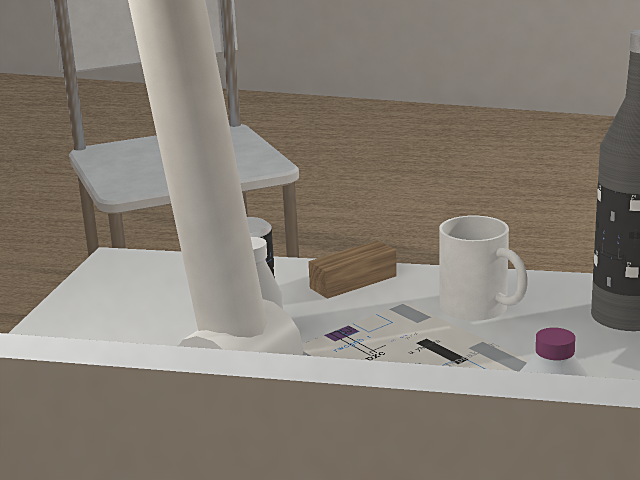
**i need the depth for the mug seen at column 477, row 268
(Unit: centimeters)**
116.6 centimeters.

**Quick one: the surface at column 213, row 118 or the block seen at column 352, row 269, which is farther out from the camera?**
The block seen at column 352, row 269.

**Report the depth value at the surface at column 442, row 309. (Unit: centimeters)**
121.2 centimeters.

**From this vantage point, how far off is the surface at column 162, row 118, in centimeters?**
81.2 centimeters.

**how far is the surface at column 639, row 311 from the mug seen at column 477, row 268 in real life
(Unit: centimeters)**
16.9 centimeters.

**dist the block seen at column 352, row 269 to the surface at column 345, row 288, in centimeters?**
2.3 centimeters.

